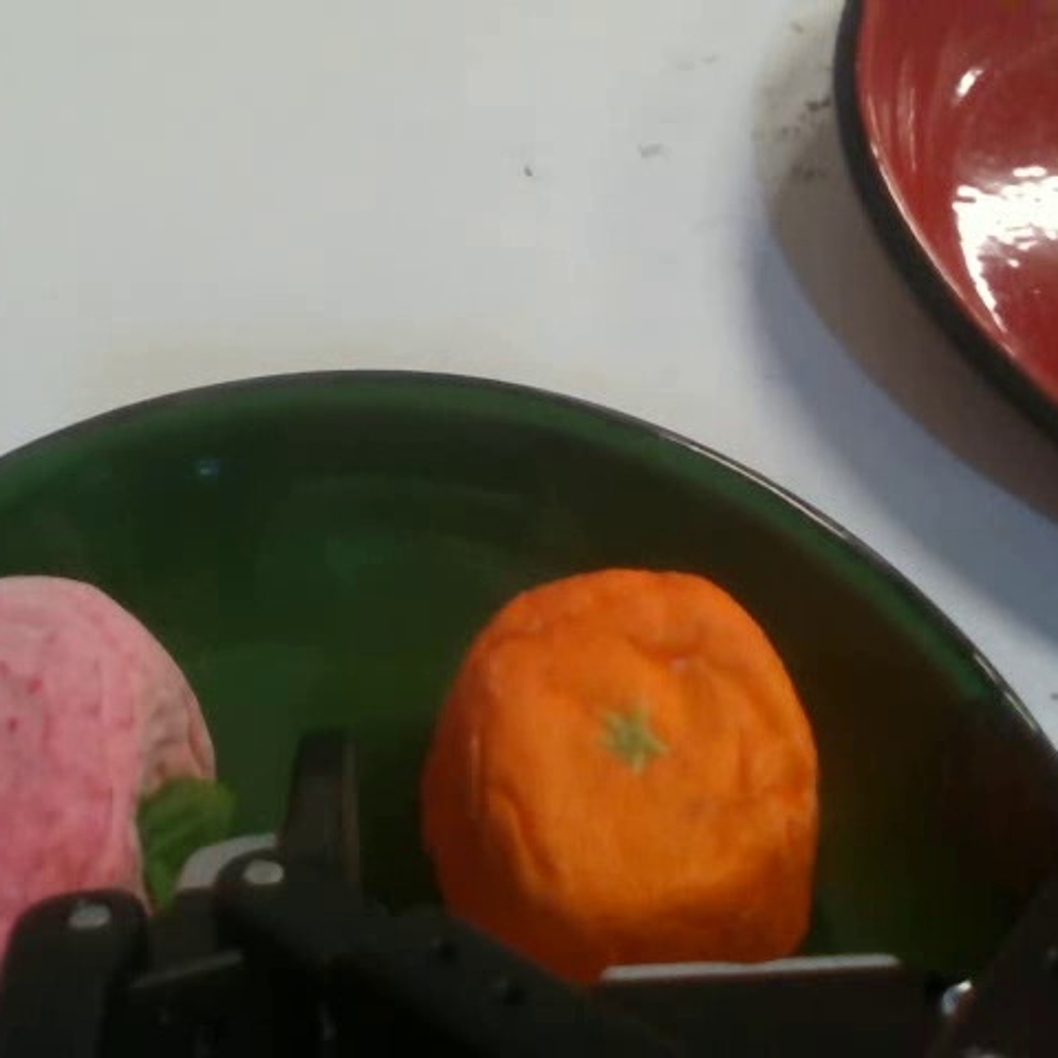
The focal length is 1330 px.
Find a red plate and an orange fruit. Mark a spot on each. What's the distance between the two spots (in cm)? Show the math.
Red plate: pixel (970, 98), depth ≈ 31.3 cm
Orange fruit: pixel (622, 814), depth ≈ 17.9 cm
Offset across the image ≈ 17.3 cm
Depth offset = 31.3 - 17.9 = 13.4 cm
Total distance = √(offset across the image² + depth offset²) = √(17.3² + 13.4²) = 21.9 cm
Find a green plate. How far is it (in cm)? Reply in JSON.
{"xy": [318, 534], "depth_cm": 24.3}
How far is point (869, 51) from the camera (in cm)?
28.3
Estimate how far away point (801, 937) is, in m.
0.195
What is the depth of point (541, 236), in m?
0.300
